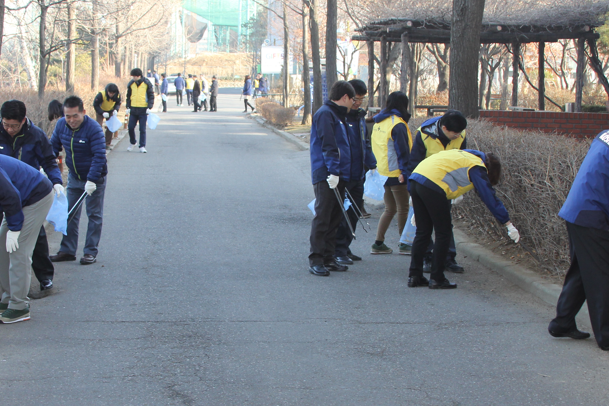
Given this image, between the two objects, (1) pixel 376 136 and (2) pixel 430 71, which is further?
(2) pixel 430 71

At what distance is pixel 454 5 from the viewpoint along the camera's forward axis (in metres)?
13.3

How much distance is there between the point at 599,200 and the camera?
5755mm

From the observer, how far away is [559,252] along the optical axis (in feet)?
25.7

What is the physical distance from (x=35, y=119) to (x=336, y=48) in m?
9.65

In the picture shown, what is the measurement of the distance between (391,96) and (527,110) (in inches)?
408

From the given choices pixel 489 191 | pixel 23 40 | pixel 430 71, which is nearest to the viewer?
pixel 489 191

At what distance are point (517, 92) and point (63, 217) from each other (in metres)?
32.0

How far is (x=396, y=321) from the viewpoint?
22.0 ft

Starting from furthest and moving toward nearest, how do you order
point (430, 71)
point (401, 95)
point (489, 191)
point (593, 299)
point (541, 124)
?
point (430, 71) > point (541, 124) > point (401, 95) > point (489, 191) > point (593, 299)

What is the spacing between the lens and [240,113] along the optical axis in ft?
141

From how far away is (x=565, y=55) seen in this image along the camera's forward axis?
129ft

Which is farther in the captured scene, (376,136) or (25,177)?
(376,136)

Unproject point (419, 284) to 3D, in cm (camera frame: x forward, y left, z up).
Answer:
(789, -106, -75)

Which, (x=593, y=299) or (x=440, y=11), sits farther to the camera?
(x=440, y=11)

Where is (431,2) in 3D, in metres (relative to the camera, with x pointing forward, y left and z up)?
(19.47, -2.88, 4.53)

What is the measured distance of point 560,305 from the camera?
20.6ft

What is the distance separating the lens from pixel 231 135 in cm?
2642

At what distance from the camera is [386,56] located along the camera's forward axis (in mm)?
22106

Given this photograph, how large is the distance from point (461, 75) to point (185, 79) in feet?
151

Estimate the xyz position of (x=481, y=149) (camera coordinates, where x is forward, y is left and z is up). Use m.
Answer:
(9.82, -2.02, 0.61)

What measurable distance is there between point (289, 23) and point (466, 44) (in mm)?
39345

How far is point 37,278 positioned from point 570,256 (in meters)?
4.53
